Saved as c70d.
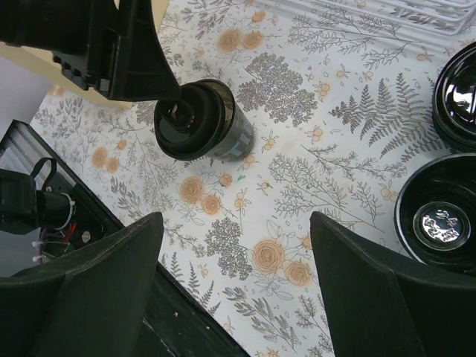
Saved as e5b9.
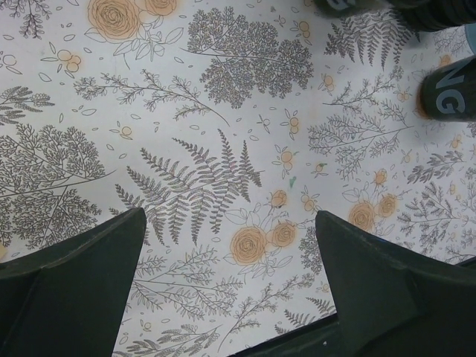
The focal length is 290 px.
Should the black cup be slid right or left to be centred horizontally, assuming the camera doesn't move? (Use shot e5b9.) Left
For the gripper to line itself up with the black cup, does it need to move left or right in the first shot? Right
